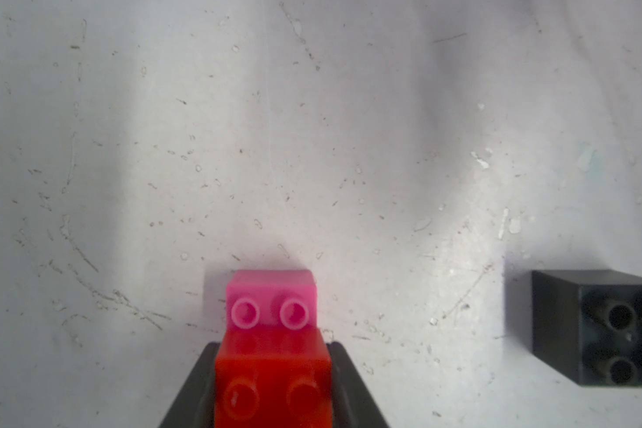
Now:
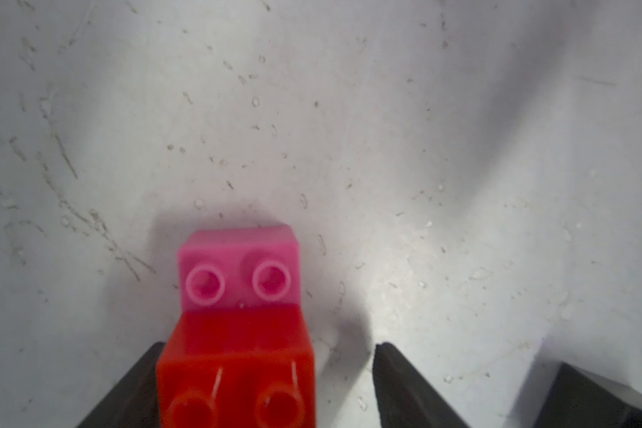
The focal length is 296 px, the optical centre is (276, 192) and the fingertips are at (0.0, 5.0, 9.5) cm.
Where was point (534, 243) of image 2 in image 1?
[456, 181]
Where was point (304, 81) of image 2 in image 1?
[226, 139]
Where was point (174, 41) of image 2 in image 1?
[131, 152]
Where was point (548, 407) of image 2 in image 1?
[536, 315]
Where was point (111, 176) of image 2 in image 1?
[119, 260]
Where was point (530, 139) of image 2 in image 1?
[413, 104]
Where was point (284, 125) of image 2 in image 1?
[223, 175]
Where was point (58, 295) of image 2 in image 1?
[110, 361]
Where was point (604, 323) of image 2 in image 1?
[555, 222]
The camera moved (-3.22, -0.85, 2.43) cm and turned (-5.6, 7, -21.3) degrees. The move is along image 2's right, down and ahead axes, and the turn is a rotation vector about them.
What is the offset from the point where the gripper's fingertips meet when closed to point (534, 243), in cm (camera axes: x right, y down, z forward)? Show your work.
Match in image 1: (456, 181)
Lens distortion: small
Without the rotation = (456, 181) rotated by (5.6, -7, 21.3) degrees = (408, 210)
Parallax in x = 408 − 534 = -126 px
Pixels from centre = 408 − 276 = 132 px
Depth = (focal length × move right − pixels from centre × move ahead) / parallax = (296 × (-3.22) − 132 × 2.43) / (-126) = (-953.12 − 320.76) / (-126) = -1273.88 / (-126) = 10.1 cm
Right of the camera = (x − centre x) × depth / focal length = (534 − 276) × 10.1 / 296 = 8.8 cm
Down from the camera = (y − centre y) × depth / focal length = (243 − 192) × 10.1 / 296 = 1.7 cm
Offset = (right, down, depth) − fingertips = (8.8, 1.7, 10.1) − (0.0, 5.0, 9.5) = (8.8, -3.3, 0.6) cm
Would the fingertips close on that exact spot? no
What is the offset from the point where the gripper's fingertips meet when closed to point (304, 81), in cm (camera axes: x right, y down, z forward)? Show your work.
Match in image 1: (226, 139)
Lens distortion: small
Without the rotation = (226, 139) rotated by (5.6, -7, 21.3) degrees = (217, 85)
Parallax in x = 217 − 304 = -87 px
Pixels from centre = 217 − 276 = -59 px
Depth = (focal length × move right − pixels from centre × move ahead) / parallax = (296 × (-3.22) − (-59) × 2.43) / (-87) = (-953.12 − (-143.37)) / (-87) = -809.75 / (-87) = 9.3 cm
Right of the camera ≈ 0.9 cm
Down from the camera ≈ -3.3 cm
Offset = (right, down, depth) − fingertips = (0.9, -3.3, 9.3) − (0.0, 5.0, 9.5) = (0.9, -8.3, -0.2) cm
Would the fingertips close on that exact spot? no
